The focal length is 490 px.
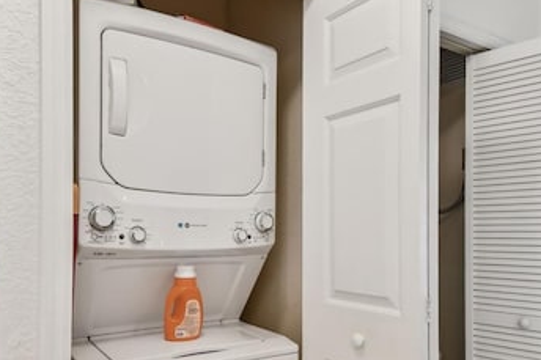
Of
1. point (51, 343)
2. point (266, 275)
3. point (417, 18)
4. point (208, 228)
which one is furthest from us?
point (266, 275)

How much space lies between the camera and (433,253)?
1300mm

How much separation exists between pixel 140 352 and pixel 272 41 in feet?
4.36

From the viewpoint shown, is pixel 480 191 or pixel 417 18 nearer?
pixel 417 18

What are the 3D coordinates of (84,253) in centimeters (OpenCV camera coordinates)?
(-53, 21, 136)

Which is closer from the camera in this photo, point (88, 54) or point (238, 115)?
point (88, 54)

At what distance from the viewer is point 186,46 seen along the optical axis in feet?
5.17

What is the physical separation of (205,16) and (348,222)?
1324mm

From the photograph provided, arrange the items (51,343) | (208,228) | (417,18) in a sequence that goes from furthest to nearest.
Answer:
(208,228)
(417,18)
(51,343)

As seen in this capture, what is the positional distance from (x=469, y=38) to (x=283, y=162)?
1.05 meters

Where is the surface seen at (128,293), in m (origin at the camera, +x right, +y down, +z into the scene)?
(-0.46, 0.37, 1.55)

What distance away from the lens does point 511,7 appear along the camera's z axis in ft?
8.24

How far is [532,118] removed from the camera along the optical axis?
7.06ft

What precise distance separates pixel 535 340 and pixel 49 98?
2077mm

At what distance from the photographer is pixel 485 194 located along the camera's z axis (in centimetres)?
227

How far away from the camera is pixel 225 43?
165cm

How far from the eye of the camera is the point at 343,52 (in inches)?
62.7

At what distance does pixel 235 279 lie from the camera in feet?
5.72

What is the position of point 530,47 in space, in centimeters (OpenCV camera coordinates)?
(112, -56, 219)

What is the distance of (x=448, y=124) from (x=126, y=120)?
2.03 metres

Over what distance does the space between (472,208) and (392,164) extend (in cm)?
112

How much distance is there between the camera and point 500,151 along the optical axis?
7.38ft

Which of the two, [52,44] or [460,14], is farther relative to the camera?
[460,14]
